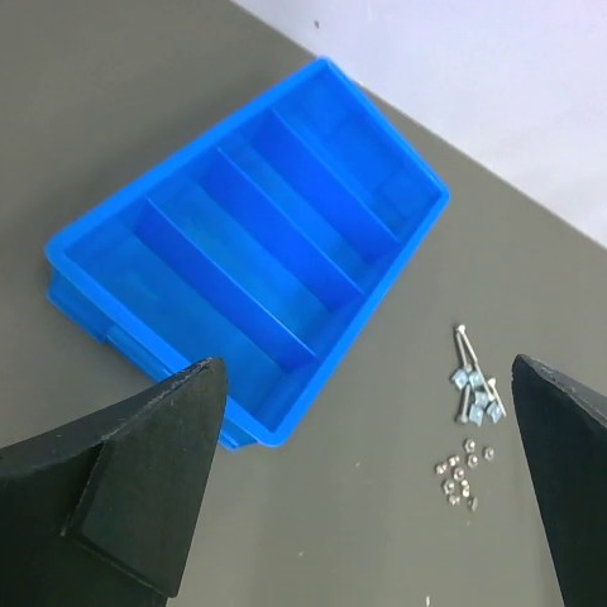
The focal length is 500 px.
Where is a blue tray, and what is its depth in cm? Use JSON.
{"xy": [252, 252], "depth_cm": 47.1}
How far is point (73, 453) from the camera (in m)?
0.077
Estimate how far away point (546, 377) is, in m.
0.122
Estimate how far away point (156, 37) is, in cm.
49.7
